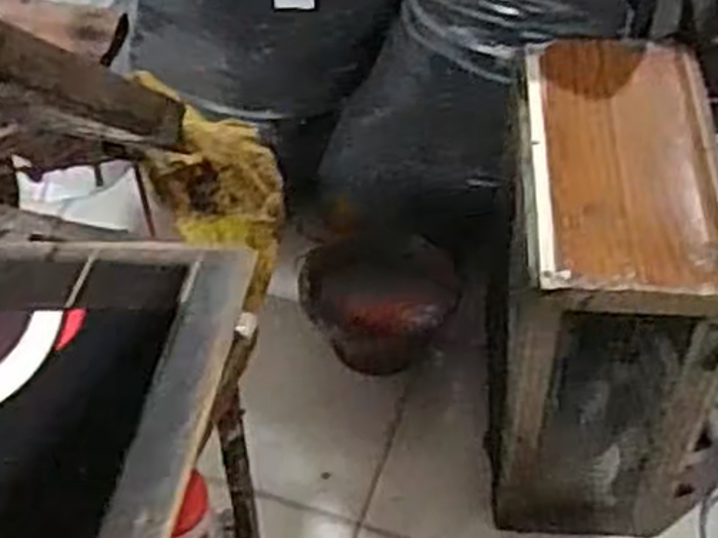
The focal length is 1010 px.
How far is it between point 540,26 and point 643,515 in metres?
0.74

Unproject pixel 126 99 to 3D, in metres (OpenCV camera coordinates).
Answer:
(-0.173, -0.126, 0.742)

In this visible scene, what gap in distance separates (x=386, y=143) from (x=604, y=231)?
66.8 centimetres

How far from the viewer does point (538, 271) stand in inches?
46.39

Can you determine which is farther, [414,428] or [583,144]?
[414,428]

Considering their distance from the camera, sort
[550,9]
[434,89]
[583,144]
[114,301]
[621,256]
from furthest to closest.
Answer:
[434,89]
[550,9]
[583,144]
[621,256]
[114,301]

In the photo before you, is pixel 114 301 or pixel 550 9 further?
pixel 550 9

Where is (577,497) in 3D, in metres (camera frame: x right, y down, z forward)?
(0.329, 0.346, 1.556)

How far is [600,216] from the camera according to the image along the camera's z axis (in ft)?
4.07

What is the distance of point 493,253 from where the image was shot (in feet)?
5.72

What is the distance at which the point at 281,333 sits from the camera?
1.72 meters

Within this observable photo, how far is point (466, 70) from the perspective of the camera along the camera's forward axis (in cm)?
164.0

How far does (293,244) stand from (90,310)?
35.35 inches

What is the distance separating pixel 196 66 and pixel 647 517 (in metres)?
1.04

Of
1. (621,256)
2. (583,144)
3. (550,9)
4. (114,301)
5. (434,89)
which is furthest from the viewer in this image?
(434,89)

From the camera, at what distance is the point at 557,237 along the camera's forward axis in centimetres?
120.7

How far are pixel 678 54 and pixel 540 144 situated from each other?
1.008ft

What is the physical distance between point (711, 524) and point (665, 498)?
14.5cm

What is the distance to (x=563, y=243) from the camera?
119.8 cm

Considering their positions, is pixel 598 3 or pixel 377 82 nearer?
pixel 598 3

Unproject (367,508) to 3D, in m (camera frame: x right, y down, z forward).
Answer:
(0.013, 0.391, 1.649)

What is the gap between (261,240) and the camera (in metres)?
1.00

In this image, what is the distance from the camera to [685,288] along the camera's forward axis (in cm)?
116.9
